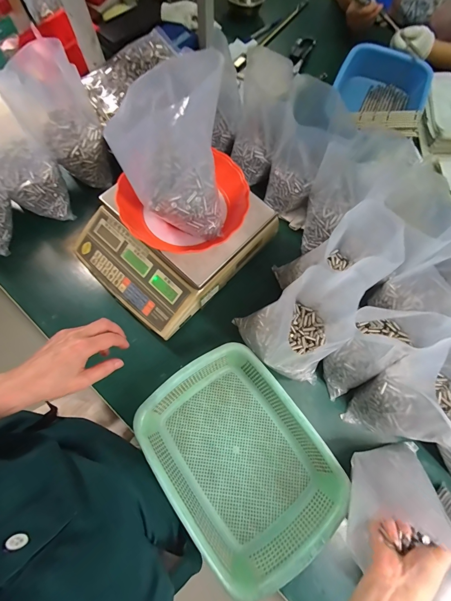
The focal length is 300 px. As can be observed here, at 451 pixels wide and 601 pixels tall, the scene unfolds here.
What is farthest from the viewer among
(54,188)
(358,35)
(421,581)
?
(358,35)

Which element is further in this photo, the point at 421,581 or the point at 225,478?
the point at 225,478

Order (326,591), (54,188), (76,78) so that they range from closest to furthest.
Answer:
(326,591)
(76,78)
(54,188)

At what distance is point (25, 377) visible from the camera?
307 mm

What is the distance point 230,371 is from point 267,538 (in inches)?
9.98

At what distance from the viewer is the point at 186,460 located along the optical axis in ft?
1.652

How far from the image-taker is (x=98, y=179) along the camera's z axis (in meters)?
0.639

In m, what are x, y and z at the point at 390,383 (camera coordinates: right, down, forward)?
(0.258, 0.130, 0.465)

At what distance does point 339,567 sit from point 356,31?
1.163 meters

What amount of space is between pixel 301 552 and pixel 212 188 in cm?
51.7

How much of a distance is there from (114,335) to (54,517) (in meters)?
0.197

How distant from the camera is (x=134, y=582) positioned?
0.240 meters

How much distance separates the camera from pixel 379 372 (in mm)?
479

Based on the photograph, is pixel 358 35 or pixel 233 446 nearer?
pixel 233 446

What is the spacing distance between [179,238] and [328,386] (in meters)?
0.376

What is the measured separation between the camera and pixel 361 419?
1.700 feet

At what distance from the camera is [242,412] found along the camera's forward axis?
0.534 m

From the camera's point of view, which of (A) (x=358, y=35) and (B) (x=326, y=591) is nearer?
(B) (x=326, y=591)

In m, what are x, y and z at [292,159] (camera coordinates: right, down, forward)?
(0.124, -0.260, 0.550)

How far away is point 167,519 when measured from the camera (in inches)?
16.05

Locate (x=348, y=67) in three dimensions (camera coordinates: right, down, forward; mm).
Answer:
(306, -577, 740)

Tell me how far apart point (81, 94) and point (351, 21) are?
27.46 inches

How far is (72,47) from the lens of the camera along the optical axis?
691mm
